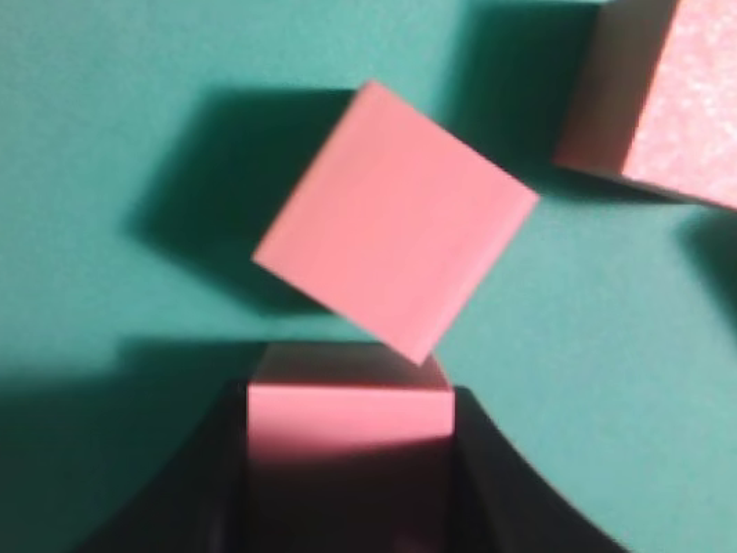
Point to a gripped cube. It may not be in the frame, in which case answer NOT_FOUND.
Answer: (350,461)
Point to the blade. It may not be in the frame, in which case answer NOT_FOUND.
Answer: NOT_FOUND
